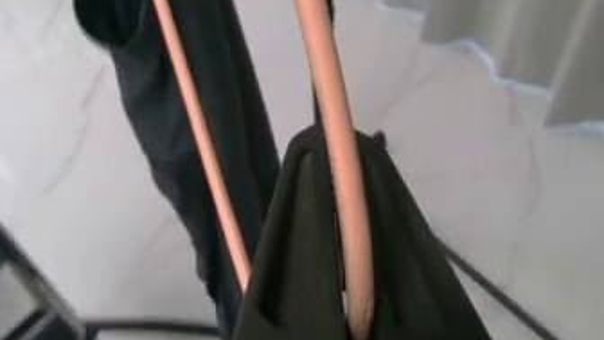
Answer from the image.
Q: In three-dimensional space, how far apart are point x=365, y=119 and point x=374, y=9?
A: 0.44 meters
Q: So how far away from us is point x=53, y=18 in this picture?
A: 1.76 meters
Q: For this image, determine the depth of point x=459, y=51.
A: 1.62 meters
Q: How far is point x=53, y=18 to point x=488, y=263?
A: 1.44 meters
Q: how far past point x=488, y=263 is point x=374, y=9, depth-wise
A: 0.49 meters
Q: I'd like the distance from the camera to point x=31, y=200.
A: 1.38 meters
Q: What distance separates point x=459, y=51 from point x=83, y=78?
A: 1.06 meters
